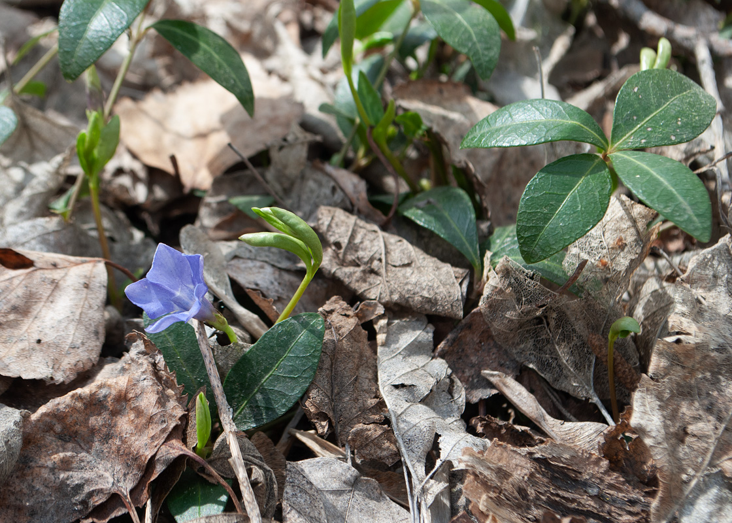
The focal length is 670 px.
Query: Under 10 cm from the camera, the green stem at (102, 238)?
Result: no
